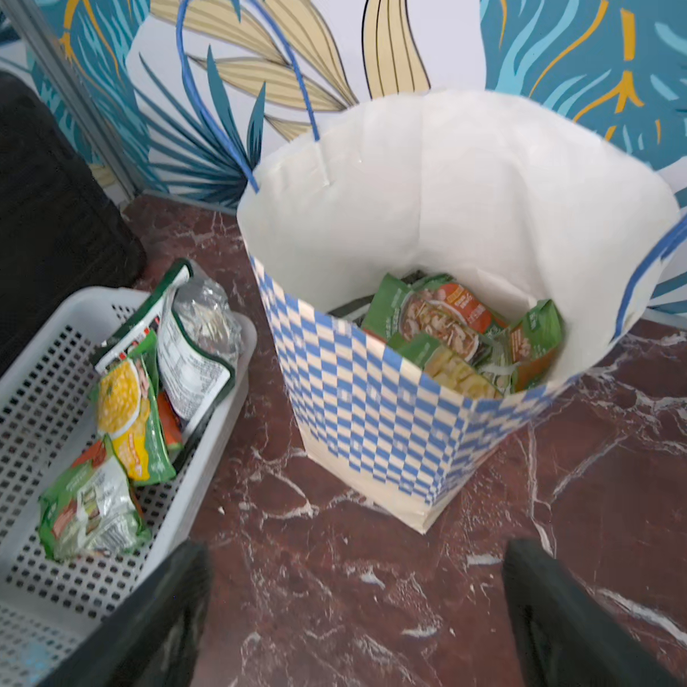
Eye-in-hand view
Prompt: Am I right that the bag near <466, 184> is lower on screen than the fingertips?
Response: No.

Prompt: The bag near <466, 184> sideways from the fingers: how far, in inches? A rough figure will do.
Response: For the bag near <466, 184>: 4in to the right.

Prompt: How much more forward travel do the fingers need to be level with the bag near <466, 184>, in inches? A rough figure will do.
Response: 14in ahead.

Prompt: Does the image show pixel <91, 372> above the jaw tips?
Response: Yes.

